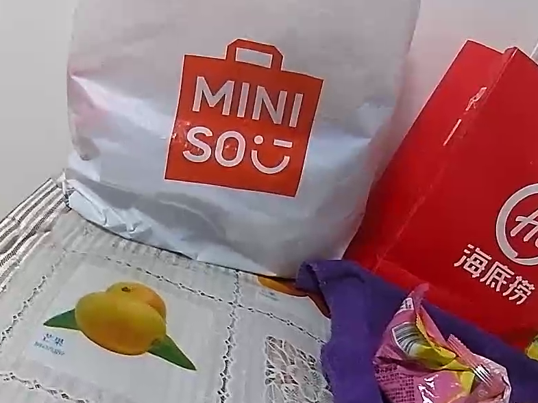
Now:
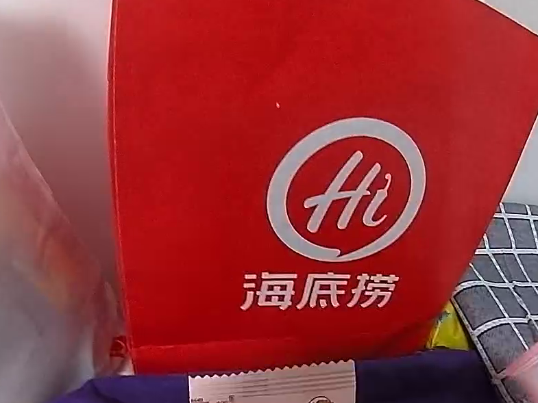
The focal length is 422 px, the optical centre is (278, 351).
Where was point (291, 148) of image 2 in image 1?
[524, 186]
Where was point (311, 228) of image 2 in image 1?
[512, 233]
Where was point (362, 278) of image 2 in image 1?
[518, 278]
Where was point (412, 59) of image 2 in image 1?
out of view
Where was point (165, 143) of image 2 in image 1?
[481, 151]
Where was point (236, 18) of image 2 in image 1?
[533, 116]
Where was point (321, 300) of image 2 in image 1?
[493, 282]
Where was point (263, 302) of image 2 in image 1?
[467, 266]
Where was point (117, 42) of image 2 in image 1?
[489, 95]
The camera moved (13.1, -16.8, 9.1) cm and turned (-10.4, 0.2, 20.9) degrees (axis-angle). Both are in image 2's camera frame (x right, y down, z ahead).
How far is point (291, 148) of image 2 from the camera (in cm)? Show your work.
Same point in image 1: (524, 186)
Lens distortion: too large to triangulate
Depth by eye ≈ 16.9 cm
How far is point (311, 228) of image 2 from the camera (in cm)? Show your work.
Same point in image 1: (512, 233)
Lens distortion: too large to triangulate
Depth by eye ≈ 20.7 cm
